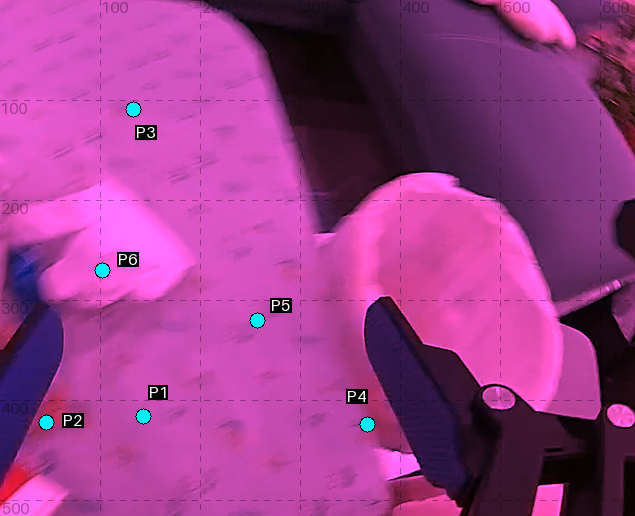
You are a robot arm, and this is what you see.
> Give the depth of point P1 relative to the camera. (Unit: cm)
26.8 cm
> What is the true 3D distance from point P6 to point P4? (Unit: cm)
21.7 cm
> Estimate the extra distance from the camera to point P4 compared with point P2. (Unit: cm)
10.1 cm
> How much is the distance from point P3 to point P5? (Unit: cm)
21.2 cm
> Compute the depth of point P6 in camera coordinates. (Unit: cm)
26.6 cm
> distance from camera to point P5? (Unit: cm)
33.5 cm
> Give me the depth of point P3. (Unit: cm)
37.1 cm
